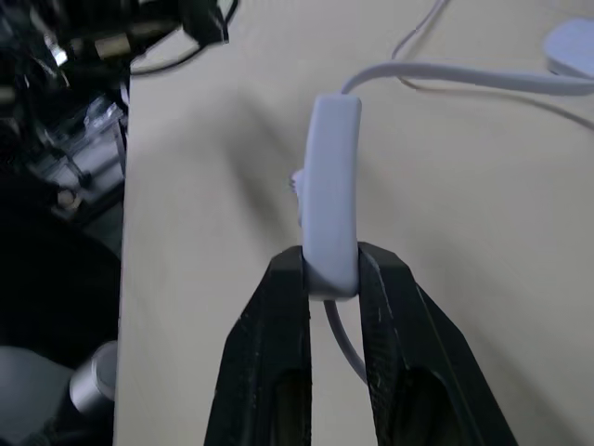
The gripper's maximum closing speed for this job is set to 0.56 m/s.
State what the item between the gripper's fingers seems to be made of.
It seems to be made of smooth, pale plastic.
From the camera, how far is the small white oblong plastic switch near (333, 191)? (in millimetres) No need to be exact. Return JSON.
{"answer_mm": 95}
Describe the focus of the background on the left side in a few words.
Dark and out of focus.
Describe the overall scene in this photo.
Two dark gripper fingers hold a pale, oblong object with a cord running from it above a light-coloured flat surface. More pale cord and part of a rounded pale object are at the upper right. The left side shows a dark, blurry background beyond the edge of the surface.
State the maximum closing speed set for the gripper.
The maximum closing speed is set to 0.56 m/s.
